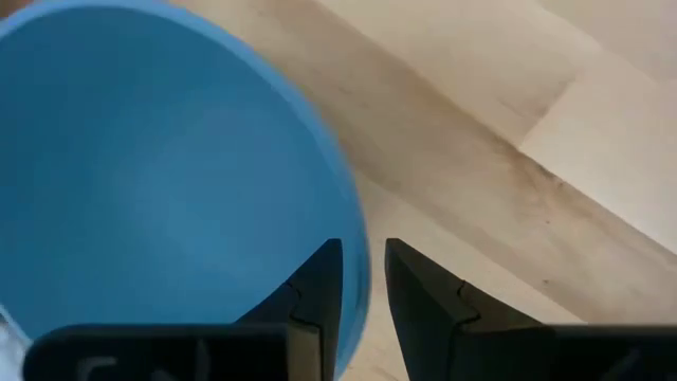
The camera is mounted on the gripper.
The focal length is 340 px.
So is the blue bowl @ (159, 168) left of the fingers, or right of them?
left
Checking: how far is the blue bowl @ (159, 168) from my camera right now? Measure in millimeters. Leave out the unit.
158
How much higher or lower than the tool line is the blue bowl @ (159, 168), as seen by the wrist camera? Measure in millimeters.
up: 10
